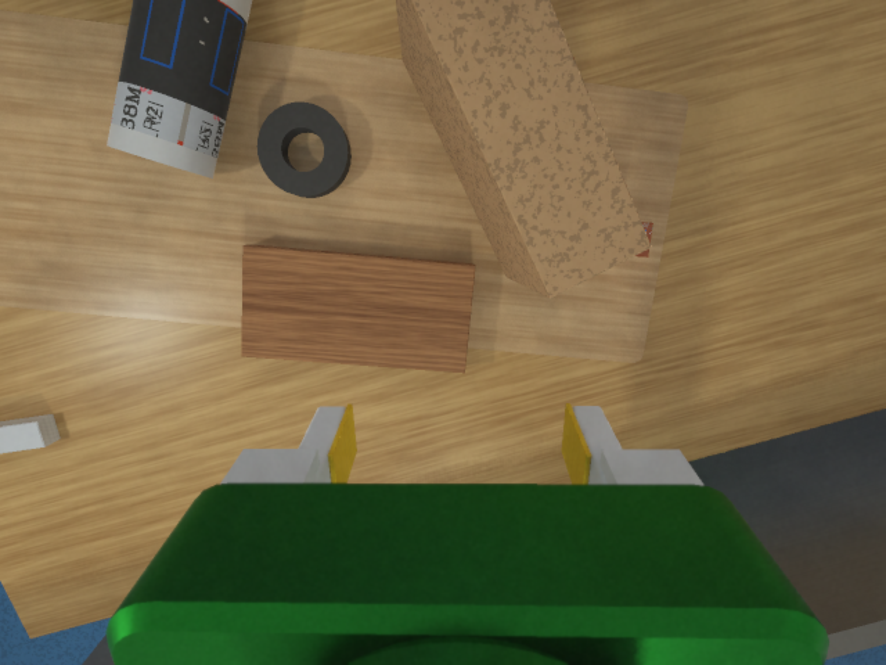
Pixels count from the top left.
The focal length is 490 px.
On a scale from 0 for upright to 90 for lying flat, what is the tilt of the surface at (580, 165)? about 90°
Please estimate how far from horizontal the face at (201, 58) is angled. about 44°
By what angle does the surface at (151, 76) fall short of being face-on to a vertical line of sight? about 0°
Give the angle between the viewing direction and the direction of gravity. about 11°
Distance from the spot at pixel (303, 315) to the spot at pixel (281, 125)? about 143 millimetres
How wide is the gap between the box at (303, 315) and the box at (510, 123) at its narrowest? about 20 millimetres
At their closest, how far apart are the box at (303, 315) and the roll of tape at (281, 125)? about 41 millimetres
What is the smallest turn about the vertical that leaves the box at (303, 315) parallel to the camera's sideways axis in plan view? about 5°
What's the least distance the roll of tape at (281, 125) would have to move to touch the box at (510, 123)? about 64 millimetres
